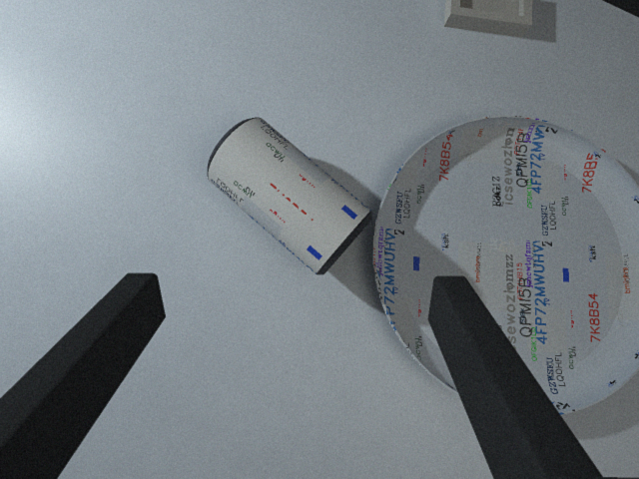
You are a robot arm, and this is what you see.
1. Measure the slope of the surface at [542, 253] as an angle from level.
approx. 0°
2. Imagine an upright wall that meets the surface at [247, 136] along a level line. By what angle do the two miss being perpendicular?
approx. 12°
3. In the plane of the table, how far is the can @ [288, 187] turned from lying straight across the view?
approx. 41°
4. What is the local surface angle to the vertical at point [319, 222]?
approx. 79°
